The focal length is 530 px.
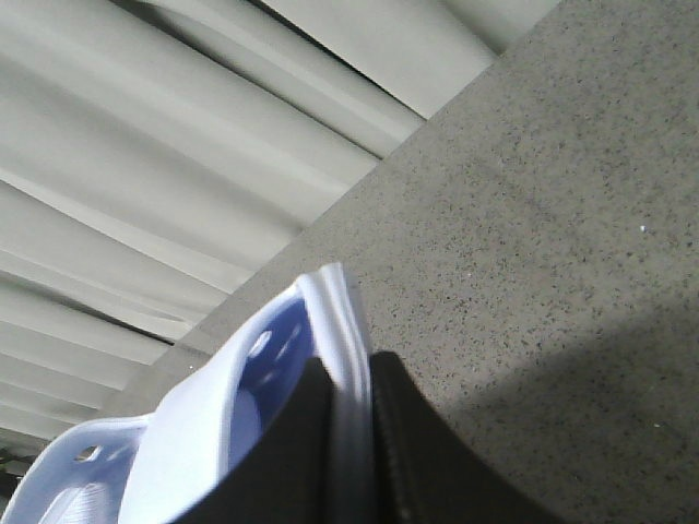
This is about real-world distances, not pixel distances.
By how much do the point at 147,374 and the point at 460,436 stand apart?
922 millimetres

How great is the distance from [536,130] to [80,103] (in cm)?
51.2

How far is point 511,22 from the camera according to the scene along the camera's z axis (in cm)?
50.9

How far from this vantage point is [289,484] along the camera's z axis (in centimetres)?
7.8

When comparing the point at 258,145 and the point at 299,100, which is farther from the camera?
the point at 258,145

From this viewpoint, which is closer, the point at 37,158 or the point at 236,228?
the point at 37,158

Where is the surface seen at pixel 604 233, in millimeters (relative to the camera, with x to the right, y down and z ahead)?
(155, -11, 331)

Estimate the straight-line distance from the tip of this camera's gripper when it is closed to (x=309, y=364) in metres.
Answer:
0.01

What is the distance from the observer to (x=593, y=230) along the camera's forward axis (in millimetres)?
338

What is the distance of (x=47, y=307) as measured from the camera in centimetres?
100.6

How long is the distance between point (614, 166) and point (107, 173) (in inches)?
22.73

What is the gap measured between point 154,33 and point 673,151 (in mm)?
480

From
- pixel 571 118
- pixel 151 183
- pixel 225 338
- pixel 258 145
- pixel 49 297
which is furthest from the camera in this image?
pixel 49 297

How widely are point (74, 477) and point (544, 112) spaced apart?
16.86 inches

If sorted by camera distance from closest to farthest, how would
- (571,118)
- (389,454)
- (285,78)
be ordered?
(389,454)
(571,118)
(285,78)

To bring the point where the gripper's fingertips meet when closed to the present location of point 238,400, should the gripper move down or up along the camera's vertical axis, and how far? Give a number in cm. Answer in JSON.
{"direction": "down", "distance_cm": 2.1}

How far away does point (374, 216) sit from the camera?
593mm

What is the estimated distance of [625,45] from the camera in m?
0.39

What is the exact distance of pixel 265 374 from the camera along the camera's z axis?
19.2 cm

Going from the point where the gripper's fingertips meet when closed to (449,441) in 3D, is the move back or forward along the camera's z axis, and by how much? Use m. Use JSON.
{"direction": "back", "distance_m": 0.030}

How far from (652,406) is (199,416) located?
0.24m

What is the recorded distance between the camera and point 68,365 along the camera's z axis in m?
1.18

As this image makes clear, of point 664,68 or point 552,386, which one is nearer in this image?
point 552,386

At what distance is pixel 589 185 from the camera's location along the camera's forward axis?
0.36 metres

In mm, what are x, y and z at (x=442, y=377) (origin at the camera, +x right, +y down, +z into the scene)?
(66, 92, 392)

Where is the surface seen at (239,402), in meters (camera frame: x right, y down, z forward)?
(-0.040, 0.053, 0.188)

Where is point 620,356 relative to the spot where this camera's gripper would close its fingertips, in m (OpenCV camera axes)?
(0.142, 0.024, 0.170)
